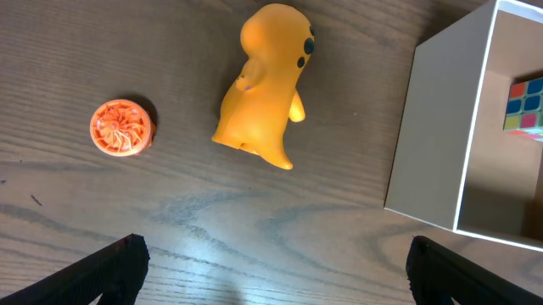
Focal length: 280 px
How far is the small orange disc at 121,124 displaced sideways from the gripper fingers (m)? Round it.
0.14 left
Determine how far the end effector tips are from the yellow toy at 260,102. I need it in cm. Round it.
15
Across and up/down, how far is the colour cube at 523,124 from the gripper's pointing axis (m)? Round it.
0.27 right, 0.03 down
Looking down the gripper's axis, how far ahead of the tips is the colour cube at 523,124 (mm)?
210
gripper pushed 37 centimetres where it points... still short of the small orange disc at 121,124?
No
